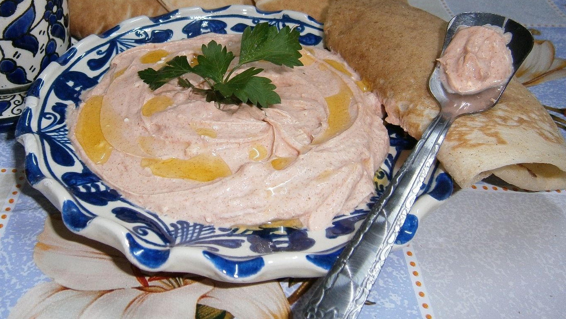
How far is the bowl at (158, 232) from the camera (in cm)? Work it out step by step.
Edges: (28, 179), (451, 179)
True size: about 22.1 cm
Size in the image = 451 - 28 = 423 px
Focal length: about 560 px
Depth = focal length * true size / size in the image = 560 * 22.1 / 423 = 29.3 cm
